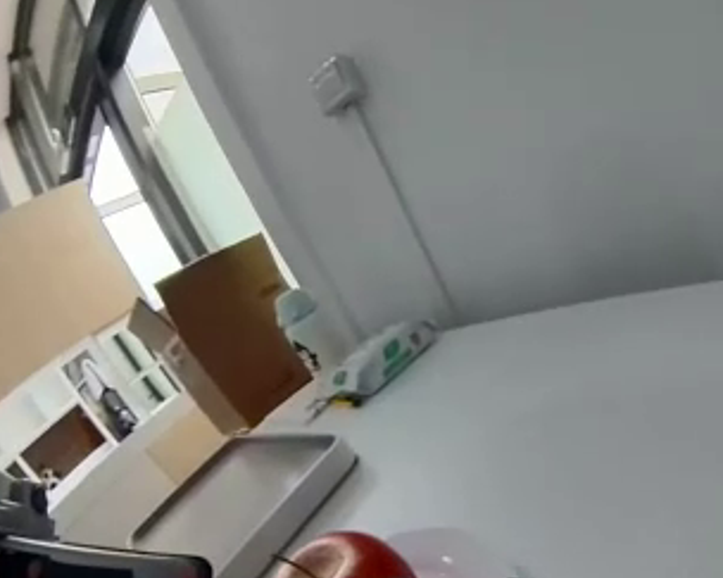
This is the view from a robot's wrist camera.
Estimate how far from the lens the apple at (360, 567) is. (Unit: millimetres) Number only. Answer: 117
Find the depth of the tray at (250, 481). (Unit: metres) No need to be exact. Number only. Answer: 0.44
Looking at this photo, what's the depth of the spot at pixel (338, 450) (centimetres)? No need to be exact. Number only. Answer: 34
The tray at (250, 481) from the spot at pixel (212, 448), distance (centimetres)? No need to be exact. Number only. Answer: 126
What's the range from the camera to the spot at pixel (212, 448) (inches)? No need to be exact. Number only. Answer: 59
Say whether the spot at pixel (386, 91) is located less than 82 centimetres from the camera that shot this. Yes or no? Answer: Yes.
